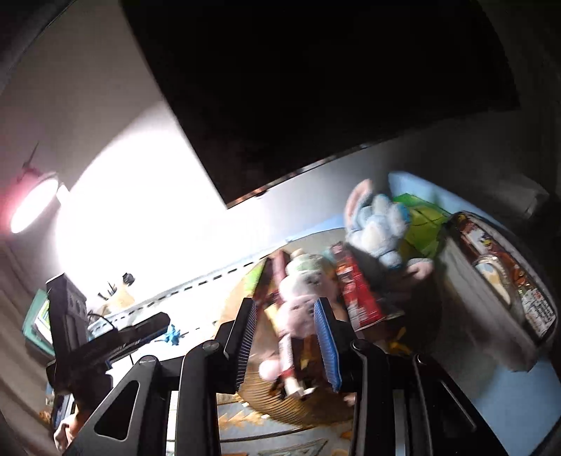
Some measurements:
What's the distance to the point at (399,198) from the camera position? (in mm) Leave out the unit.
328

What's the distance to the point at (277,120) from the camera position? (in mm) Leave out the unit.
275

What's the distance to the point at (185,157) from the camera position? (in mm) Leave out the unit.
381

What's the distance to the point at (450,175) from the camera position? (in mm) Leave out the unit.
440

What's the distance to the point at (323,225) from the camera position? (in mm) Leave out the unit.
477

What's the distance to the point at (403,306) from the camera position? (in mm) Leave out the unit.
208

